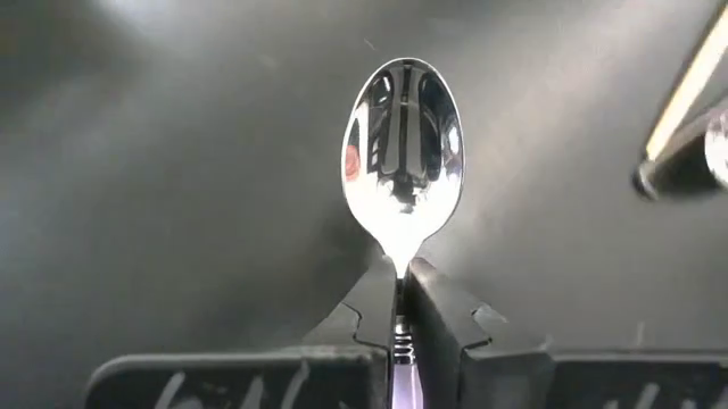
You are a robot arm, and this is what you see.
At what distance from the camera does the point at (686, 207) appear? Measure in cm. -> 16.5 centimeters, roughly.
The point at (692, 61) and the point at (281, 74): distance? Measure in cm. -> About 19.5 centimeters, straight-line.
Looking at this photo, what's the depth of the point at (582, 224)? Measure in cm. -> Somewhere near 15.8 centimeters.
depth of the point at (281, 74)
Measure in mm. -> Estimated at 152 millimeters.
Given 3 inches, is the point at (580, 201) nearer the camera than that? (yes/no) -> no
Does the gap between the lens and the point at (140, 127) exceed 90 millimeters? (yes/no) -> yes
